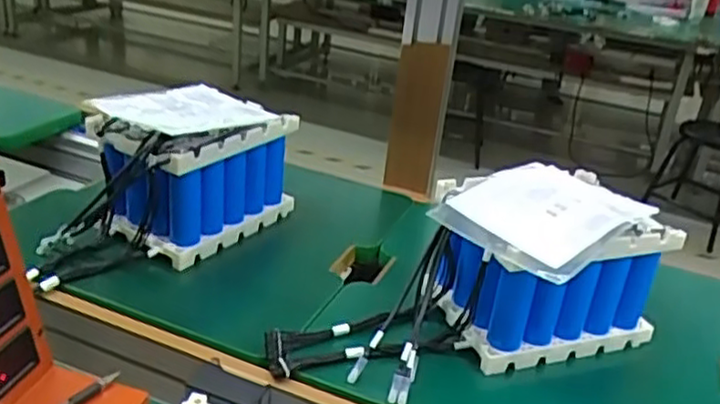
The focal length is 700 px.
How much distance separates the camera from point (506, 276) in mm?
760

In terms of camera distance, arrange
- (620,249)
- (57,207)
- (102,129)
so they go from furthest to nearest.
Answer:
(57,207)
(102,129)
(620,249)

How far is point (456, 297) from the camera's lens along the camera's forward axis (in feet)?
2.85

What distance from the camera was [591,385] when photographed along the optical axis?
2.759 ft

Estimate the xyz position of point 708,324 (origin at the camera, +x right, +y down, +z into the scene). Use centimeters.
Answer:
(47.6, 16.7, 95.8)

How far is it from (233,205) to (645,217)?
0.53 metres

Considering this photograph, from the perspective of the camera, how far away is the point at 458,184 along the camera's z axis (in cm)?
88.6

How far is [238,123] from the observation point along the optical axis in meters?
0.94

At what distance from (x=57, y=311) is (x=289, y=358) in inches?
11.83

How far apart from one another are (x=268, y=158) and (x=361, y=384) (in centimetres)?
37.4

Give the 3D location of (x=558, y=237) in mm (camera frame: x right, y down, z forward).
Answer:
(215, 38, 763)

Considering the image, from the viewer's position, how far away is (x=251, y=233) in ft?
3.34

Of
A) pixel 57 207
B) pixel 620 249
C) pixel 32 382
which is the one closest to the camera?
pixel 32 382

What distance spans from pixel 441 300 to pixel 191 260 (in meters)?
0.33

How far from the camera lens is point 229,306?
2.947 feet

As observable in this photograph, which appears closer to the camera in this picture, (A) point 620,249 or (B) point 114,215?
(A) point 620,249

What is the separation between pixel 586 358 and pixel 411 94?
0.60 meters

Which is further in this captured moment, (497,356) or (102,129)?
(102,129)

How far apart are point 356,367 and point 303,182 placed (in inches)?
16.80

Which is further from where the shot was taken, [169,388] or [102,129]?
[102,129]

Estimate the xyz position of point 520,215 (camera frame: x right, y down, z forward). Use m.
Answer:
(0.177, 0.015, 0.774)

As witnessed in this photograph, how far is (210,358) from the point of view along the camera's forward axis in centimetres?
78.1

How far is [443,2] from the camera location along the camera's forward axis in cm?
99.7
